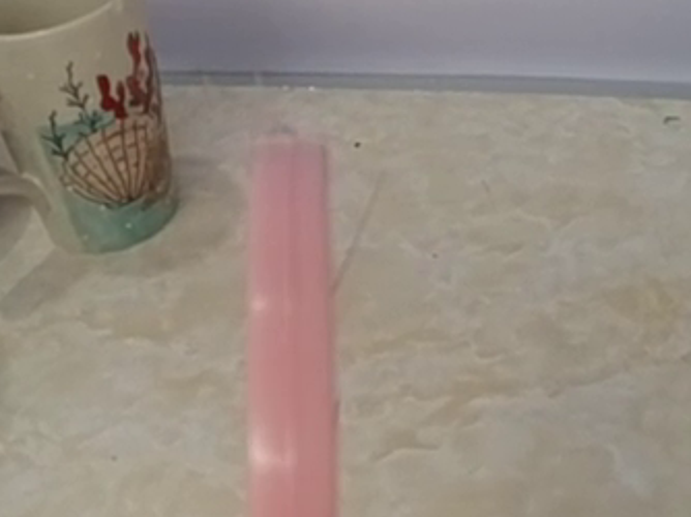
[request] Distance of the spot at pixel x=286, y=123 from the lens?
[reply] 61.7 centimeters from the camera.
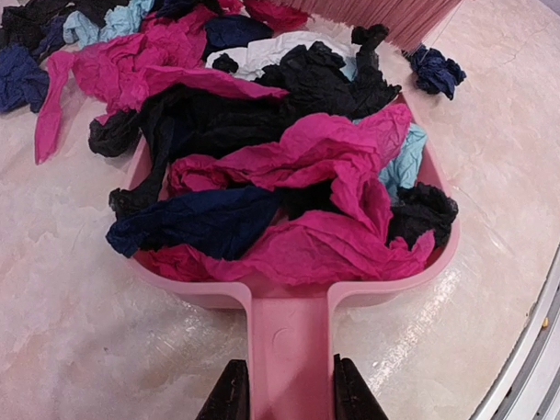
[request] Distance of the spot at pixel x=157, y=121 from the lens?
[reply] 12.8 centimeters from the camera.
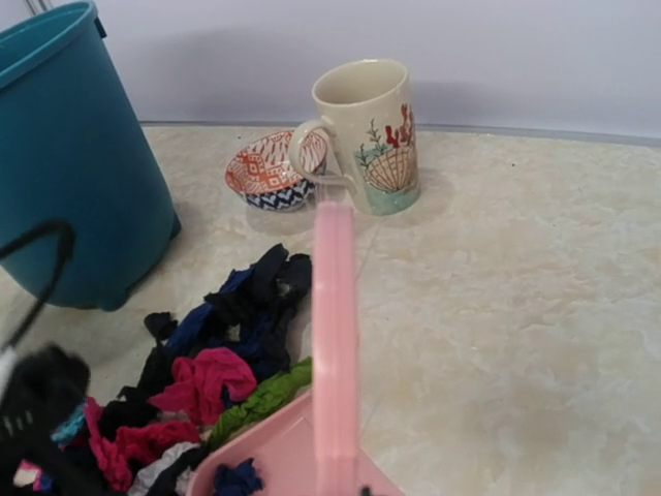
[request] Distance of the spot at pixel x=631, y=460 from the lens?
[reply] 30.8 centimeters from the camera.
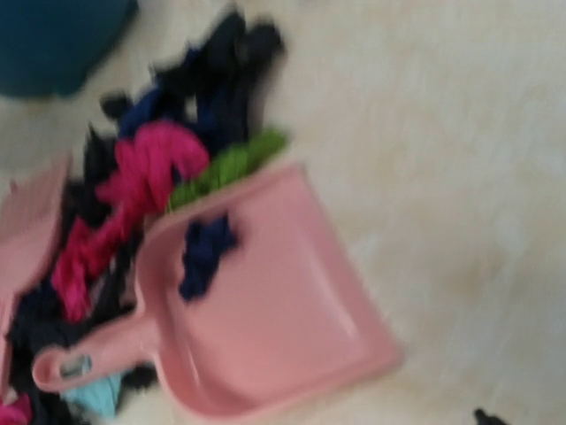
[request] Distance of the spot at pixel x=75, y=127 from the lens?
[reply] 41.2 centimeters from the camera.
